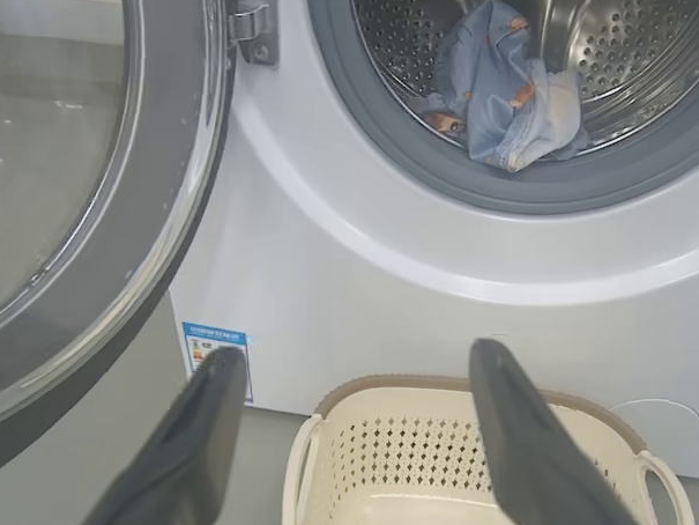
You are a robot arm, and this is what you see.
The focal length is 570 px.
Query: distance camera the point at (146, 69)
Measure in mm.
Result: around 278 mm
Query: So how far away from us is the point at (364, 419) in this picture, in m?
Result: around 0.499 m
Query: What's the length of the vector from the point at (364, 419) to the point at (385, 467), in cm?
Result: around 7.2 cm
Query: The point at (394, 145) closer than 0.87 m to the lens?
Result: yep
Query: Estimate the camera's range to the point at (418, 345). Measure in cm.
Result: around 50.0 cm
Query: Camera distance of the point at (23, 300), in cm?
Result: around 26.1 cm
